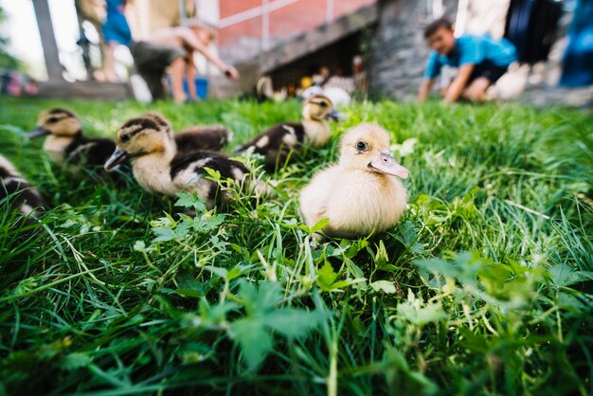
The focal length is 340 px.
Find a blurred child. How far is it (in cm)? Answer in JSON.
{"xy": [175, 59], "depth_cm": 235.6}
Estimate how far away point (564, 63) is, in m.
2.048
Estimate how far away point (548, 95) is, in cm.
219.3
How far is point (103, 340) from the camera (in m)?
0.527
